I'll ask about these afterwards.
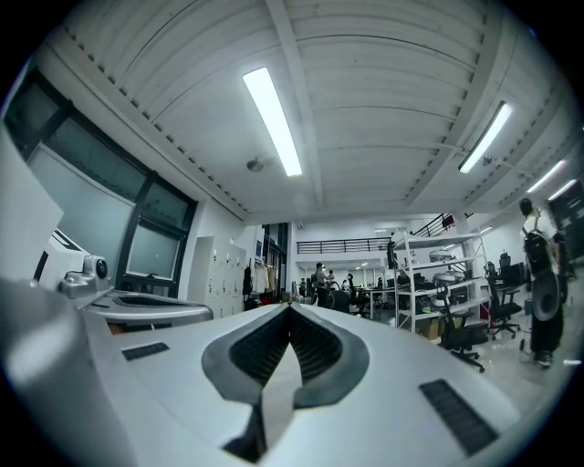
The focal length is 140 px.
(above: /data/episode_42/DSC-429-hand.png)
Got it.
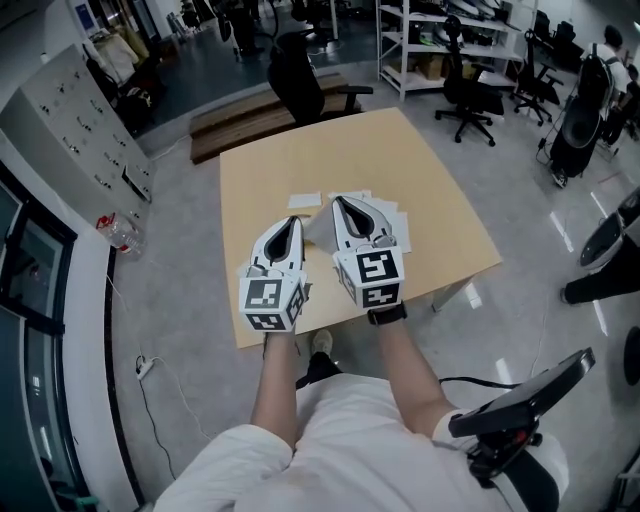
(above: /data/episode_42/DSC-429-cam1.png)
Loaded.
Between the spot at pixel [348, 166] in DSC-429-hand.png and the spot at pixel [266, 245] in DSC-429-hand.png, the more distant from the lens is the spot at pixel [266, 245] in DSC-429-hand.png.
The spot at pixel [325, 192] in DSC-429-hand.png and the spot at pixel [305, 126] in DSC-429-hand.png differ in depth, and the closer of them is the spot at pixel [305, 126] in DSC-429-hand.png.
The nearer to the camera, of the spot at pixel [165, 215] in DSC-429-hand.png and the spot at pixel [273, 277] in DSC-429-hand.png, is the spot at pixel [165, 215] in DSC-429-hand.png.
